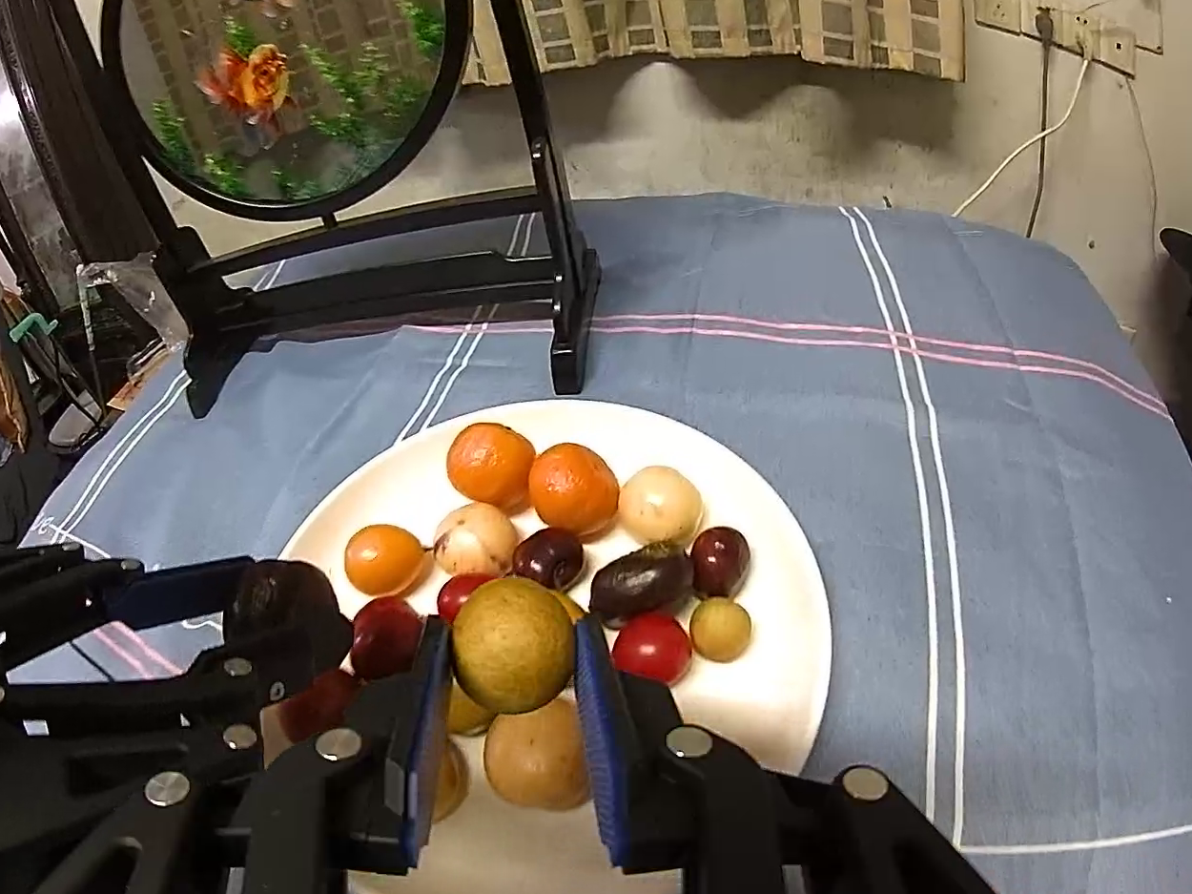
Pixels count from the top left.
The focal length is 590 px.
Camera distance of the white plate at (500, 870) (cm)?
approximately 18.6 cm
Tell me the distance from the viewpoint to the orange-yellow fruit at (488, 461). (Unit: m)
approximately 0.279 m
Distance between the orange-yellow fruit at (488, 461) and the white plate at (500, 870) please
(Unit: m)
approximately 0.182 m
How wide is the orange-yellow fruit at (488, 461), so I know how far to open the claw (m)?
approximately 0.041 m
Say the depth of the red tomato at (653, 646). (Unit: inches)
approximately 8.4 in
